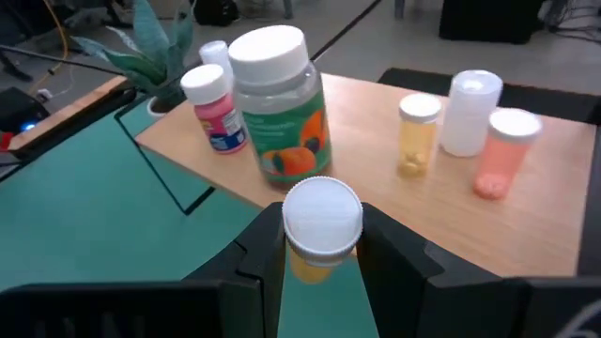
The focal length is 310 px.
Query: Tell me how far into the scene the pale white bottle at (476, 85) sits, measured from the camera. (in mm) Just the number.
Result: 216
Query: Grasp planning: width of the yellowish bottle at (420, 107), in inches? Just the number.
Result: 1
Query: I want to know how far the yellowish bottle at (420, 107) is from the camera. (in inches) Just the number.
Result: 8
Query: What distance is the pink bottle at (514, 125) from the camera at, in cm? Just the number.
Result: 18
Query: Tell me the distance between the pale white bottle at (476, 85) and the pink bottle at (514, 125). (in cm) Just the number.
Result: 5
